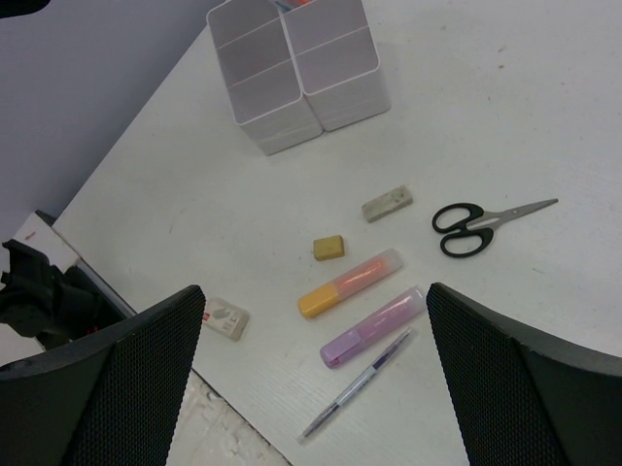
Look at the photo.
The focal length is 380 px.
Question: If this photo were flipped upside down, would the purple highlighter @ (x=394, y=315) appear above the pale eraser @ (x=398, y=198)?
Answer: yes

Question: From the wrist camera's view, if the gripper slides left, is it moving away from or toward the pale eraser @ (x=398, y=198)?
Answer: away from

